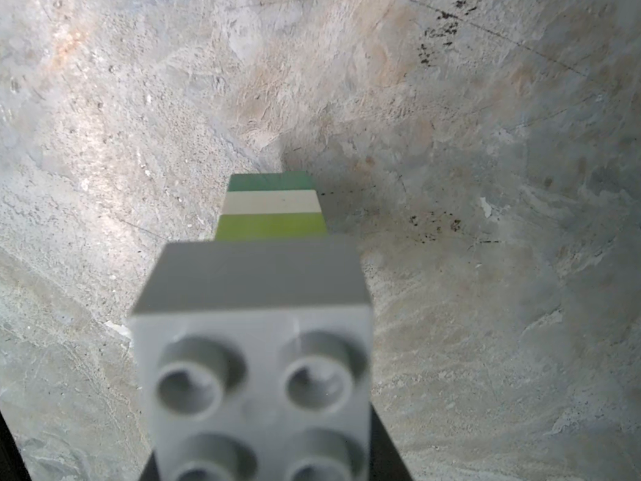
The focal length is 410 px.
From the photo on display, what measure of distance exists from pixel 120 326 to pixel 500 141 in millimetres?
217

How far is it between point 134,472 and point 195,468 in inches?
9.91

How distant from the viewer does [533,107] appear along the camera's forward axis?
0.20 meters

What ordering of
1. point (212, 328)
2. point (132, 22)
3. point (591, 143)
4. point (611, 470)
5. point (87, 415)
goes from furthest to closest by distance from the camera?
point (611, 470), point (87, 415), point (591, 143), point (132, 22), point (212, 328)

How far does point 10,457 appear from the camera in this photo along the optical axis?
0.26 metres

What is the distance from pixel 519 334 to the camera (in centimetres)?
26.1

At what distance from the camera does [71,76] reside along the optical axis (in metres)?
0.17

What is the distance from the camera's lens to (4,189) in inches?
7.25

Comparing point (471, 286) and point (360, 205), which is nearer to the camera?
point (360, 205)

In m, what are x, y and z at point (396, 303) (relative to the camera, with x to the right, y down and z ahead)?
(0.041, 0.031, 0.241)

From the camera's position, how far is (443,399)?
0.901ft

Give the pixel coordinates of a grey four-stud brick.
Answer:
(255, 381)

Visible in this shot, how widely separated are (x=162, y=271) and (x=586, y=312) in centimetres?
26.7

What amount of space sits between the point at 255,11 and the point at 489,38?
0.348ft

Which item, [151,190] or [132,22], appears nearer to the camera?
[132,22]

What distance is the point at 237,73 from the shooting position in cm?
17.8

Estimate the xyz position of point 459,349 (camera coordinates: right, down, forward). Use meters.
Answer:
(0.079, 0.057, 0.260)

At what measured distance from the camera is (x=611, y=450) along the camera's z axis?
1.023 ft
